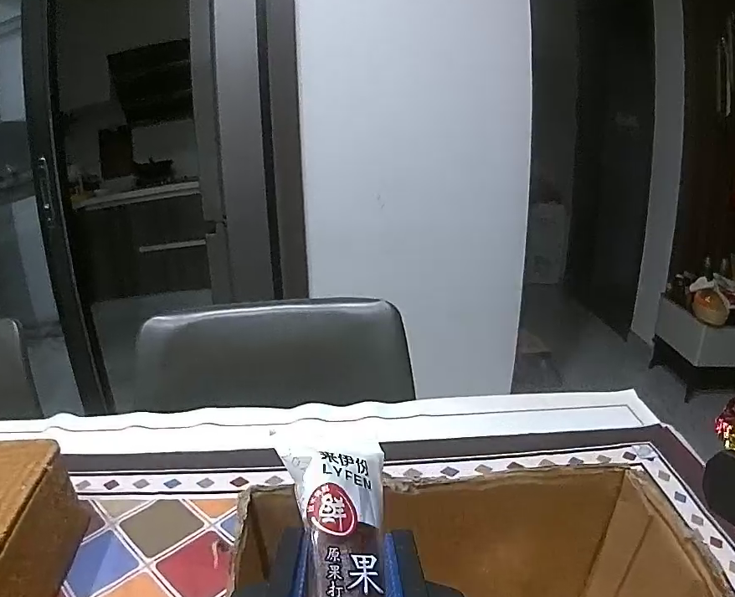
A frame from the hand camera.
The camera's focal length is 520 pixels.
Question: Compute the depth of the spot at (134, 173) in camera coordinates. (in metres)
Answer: ~3.359 metres

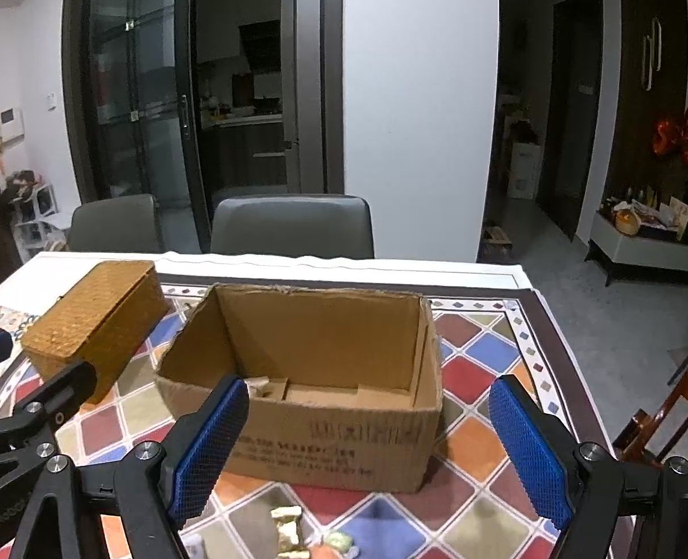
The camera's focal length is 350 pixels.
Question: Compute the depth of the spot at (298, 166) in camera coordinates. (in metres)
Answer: ~1.651 metres

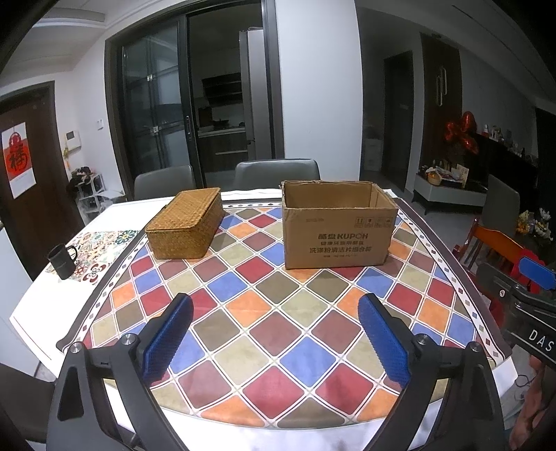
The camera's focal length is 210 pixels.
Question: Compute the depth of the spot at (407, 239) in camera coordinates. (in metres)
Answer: ~0.533 metres

